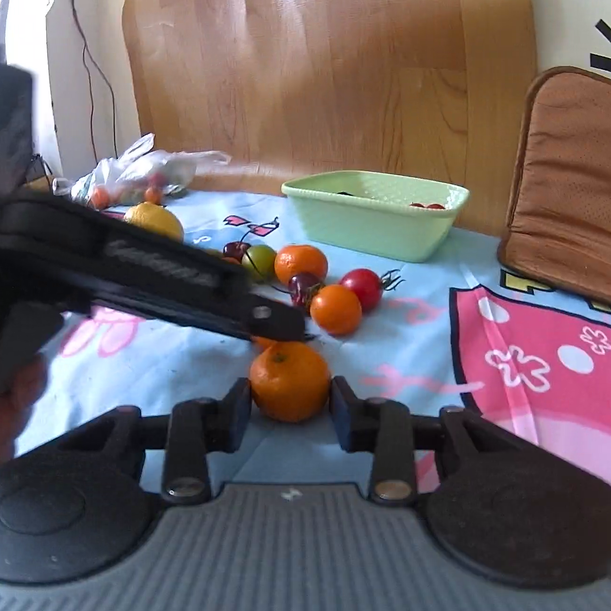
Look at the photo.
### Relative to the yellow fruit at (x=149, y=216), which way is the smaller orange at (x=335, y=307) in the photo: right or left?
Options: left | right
right

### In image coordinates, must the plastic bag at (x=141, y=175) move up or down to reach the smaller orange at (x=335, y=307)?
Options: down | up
down

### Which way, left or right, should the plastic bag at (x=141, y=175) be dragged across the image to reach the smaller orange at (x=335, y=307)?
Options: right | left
right

